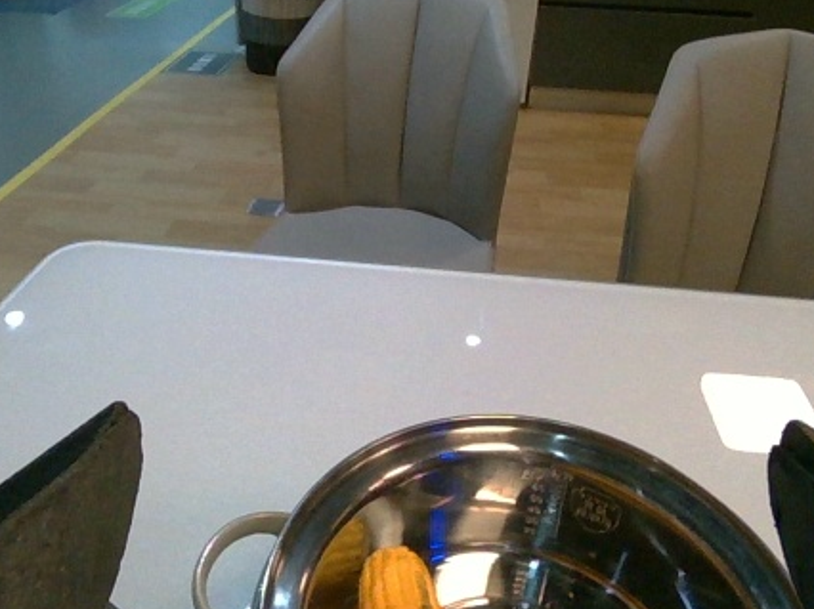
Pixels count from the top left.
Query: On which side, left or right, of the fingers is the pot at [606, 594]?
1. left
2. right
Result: 2. right
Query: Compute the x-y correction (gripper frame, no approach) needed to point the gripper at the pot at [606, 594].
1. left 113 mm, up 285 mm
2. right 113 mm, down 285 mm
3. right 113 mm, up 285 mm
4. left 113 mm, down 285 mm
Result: 2. right 113 mm, down 285 mm
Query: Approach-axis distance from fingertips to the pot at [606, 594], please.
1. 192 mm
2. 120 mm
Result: 1. 192 mm
